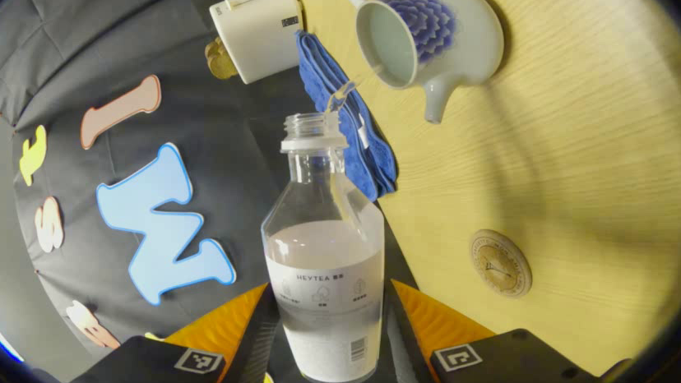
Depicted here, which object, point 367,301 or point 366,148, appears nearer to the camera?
point 367,301

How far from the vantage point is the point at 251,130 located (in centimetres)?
53.6

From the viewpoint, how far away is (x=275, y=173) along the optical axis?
0.543 meters

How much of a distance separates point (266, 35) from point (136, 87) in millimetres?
432

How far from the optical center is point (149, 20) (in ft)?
1.269

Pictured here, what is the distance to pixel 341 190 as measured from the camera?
11.8cm

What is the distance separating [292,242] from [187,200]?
19.94 inches

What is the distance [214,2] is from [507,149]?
0.694 meters

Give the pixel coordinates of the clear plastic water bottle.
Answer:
(326, 269)

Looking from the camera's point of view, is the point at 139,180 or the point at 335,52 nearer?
the point at 335,52

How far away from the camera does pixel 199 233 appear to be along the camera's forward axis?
50.9 centimetres

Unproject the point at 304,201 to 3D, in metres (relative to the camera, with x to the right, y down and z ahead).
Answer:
(-0.016, 0.005, 0.114)

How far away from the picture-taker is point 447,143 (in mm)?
247

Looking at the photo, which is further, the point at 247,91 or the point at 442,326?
the point at 247,91

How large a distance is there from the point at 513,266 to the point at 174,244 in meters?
0.610

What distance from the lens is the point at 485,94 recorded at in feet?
0.519

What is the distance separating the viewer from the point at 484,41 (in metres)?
0.098

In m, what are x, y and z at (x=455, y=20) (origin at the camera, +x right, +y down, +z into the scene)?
(0.057, -0.090, 0.091)

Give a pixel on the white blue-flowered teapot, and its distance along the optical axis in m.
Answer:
(429, 34), 0.091 m
